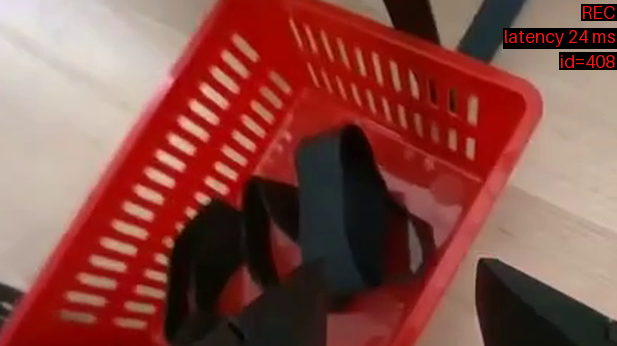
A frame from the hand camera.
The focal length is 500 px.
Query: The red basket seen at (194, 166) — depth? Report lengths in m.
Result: About 0.189 m.
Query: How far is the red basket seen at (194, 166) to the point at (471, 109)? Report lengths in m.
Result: About 0.101 m.
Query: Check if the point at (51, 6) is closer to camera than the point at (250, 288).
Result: No.
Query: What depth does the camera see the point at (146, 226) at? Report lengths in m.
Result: About 0.185 m.
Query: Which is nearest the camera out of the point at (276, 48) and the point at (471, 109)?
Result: The point at (471, 109).
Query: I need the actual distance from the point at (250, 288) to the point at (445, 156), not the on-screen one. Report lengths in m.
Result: About 0.090 m.
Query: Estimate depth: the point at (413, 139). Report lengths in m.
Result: About 0.189 m.
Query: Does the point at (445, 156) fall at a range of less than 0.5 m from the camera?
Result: Yes.
